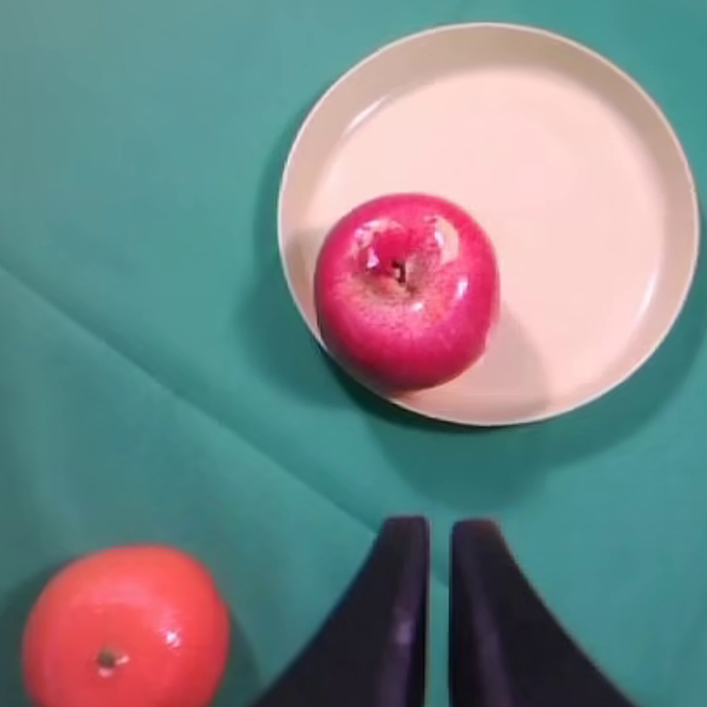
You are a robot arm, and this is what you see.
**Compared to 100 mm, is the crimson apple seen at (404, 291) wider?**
No.

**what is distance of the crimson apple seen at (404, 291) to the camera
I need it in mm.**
313

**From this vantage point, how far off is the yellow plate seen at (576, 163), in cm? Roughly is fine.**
40

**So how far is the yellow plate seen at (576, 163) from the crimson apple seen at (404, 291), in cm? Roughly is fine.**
13

